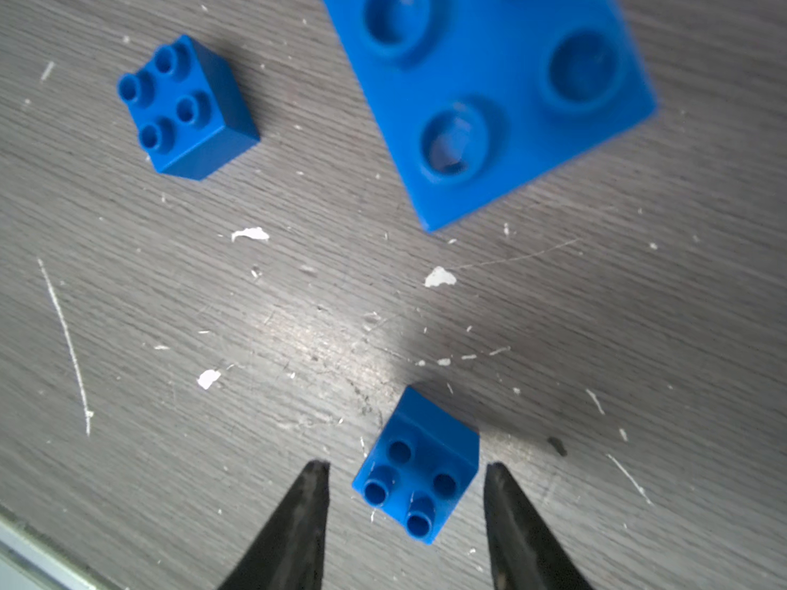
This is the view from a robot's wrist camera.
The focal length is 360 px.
How much lateral travel brings the tool tip in line with the small blue brick at column 181, row 97? Report lengths in meters. Number only. Use signs: + is right.
-0.077
Along the tool's pointing axis, how far past the tip is the small blue brick at column 181, row 97? Report lengths in meters. Number only.
0.060
Up or down from the gripper's aim in the wrist cam: how far to the small blue brick at column 181, row 97? Report lengths in meters. Number only. Count down as positive.
-0.084
